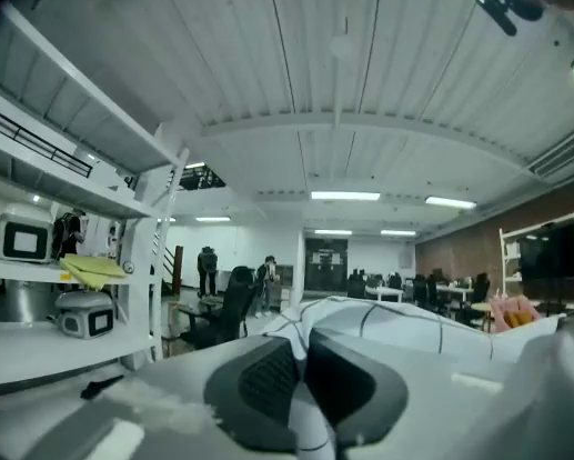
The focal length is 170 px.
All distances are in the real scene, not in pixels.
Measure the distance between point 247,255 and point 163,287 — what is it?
2.266 meters

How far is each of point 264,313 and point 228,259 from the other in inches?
71.87

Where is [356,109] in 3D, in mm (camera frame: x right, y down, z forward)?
(729, -1313, 1526)

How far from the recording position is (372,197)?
255.3cm

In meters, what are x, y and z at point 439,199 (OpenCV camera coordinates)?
(2.644, -0.593, 2.294)

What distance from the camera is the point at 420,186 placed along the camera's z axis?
2.641 metres

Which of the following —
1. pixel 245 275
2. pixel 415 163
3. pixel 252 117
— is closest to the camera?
pixel 245 275

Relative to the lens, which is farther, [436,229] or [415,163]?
[436,229]

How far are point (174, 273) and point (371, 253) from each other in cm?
547.1

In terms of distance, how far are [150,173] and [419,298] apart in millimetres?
6250

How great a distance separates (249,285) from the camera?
4.463ft

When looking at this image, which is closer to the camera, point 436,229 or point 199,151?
point 199,151

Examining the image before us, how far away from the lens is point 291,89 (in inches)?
55.69

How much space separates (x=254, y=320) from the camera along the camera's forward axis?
3170mm

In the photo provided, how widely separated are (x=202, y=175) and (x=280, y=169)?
2.997m

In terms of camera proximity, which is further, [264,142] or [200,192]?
[200,192]

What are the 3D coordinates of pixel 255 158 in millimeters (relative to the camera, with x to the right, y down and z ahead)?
(-493, -1133, 2550)

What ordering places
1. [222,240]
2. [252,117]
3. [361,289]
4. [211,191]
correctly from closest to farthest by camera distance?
1. [252,117]
2. [361,289]
3. [211,191]
4. [222,240]

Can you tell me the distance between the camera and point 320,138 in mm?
2035

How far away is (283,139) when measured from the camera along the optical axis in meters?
2.119

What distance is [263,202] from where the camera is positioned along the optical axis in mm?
3723

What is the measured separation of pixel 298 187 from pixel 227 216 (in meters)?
2.302

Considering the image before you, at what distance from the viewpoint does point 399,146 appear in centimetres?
188.5
